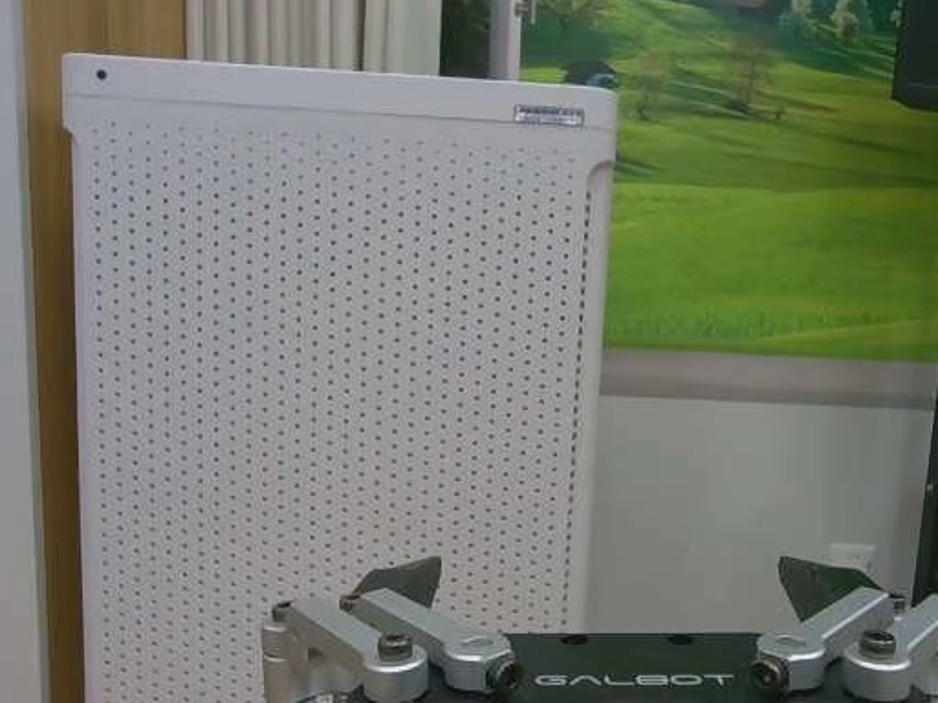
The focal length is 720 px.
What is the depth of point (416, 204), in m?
0.729
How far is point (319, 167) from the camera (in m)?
0.723
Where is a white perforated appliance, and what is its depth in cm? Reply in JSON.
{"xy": [341, 268], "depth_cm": 73.6}
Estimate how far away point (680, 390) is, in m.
1.286
